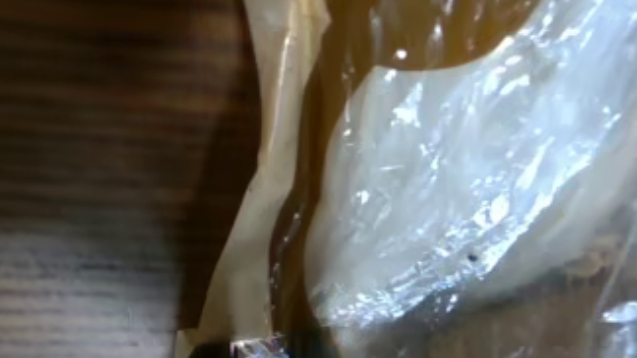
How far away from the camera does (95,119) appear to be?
71 mm

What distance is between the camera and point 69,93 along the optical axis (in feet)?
0.226

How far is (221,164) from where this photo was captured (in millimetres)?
80

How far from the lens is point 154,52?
0.069 metres

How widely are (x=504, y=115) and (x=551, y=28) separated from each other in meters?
0.013

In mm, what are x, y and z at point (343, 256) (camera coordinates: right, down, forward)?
(3, 11, 95)

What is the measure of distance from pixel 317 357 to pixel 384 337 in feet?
0.088

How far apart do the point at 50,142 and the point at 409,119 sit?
0.046 meters

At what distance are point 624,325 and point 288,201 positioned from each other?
0.070 metres

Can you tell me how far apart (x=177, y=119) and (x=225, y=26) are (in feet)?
0.041

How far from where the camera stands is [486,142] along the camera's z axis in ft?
0.304

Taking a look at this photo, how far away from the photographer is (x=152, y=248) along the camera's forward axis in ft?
0.280

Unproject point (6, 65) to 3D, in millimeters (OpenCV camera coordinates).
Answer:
(-34, -12, 65)

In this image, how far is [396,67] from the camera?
0.273 ft

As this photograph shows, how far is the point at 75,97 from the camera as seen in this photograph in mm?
69

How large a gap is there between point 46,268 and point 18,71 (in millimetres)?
29

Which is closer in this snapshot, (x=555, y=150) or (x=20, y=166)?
(x=20, y=166)

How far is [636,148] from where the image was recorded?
10.2cm

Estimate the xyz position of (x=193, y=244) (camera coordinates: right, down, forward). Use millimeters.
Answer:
(-17, 9, 86)

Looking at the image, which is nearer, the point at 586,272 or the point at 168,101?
the point at 168,101
